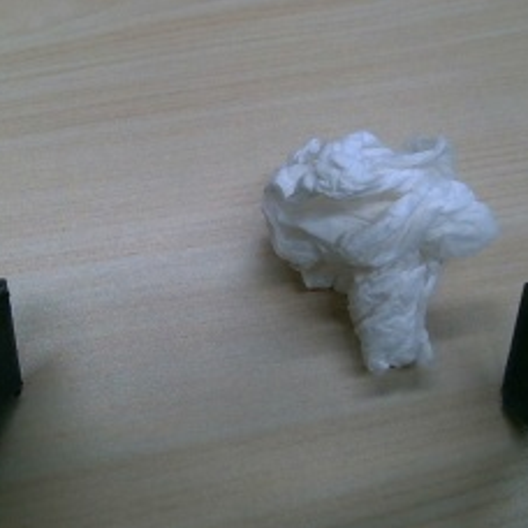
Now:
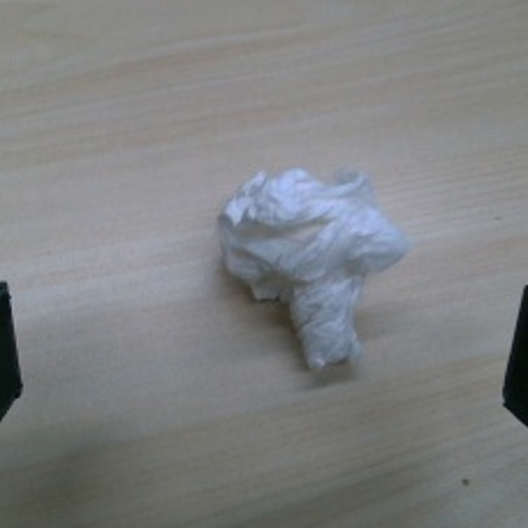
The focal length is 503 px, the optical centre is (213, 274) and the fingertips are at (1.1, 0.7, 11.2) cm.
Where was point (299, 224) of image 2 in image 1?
[367, 197]
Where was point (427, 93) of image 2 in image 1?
[502, 59]
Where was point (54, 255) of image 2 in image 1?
[69, 232]
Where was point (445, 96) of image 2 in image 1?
[524, 62]
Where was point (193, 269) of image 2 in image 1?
[231, 252]
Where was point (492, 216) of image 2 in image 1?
out of view
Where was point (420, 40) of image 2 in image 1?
[491, 1]
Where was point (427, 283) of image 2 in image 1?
[512, 275]
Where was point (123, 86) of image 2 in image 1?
[153, 47]
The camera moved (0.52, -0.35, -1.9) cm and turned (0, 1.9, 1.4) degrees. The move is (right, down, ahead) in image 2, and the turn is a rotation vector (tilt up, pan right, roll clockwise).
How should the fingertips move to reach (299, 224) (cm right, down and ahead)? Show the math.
Match in image 1: (367, 197)
Lens distortion: small
Corrected for the turn = (367, 197) rotated by (0, -1.9, -1.4) degrees = (347, 194)
Disparity in x = 347 − 299 = 48 px
Pixels from centre = 347 − 213 = 134 px
Depth = (focal length × move right − pixels from centre × move ahead) / disparity = (503 × 0.52 − 134 × (-1.9)) / 48 = (261.56 − (-254.6)) / 48 = 516.16 / 48 = 10.8 cm
Right of the camera = (x − centre x) × depth / focal length = (299 − 213) × 10.8 / 503 = 1.8 cm
Down from the camera = (y − centre y) × depth / focal length = (224 − 274) × 10.8 / 503 = -1.1 cm
Offset = (right, down, depth) − fingertips = (1.8, -1.1, 10.8) − (1.1, 0.7, 11.2) = (0.7, -1.8, -0.4) cm
If I closed now, would that point be between the fingertips? maybe
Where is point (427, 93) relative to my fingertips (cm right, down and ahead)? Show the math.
Match in image 1: (502, 59)
Lens distortion: small
Corrected for the turn = (502, 59) rotated by (0, -1.9, -1.4) degrees = (475, 56)
Disparity in x = 475 − 427 = 48 px
Pixels from centre = 475 − 213 = 262 px
Depth = (focal length × move right − pixels from centre × move ahead) / disparity = (503 × 0.52 − 262 × (-1.9)) / 48 = (261.56 − (-497.8)) / 48 = 759.36 / 48 = 15.8 cm
Right of the camera = (x − centre x) × depth / focal length = (427 − 213) × 15.8 / 503 = 6.7 cm
Down from the camera = (y − centre y) × depth / focal length = (93 − 274) × 15.8 / 503 = -5.7 cm
Offset = (right, down, depth) − fingertips = (6.7, -5.7, 15.8) − (1.1, 0.7, 11.2) = (5.6, -6.4, 4.6) cm
If I closed now, would that point be between the fingertips? no
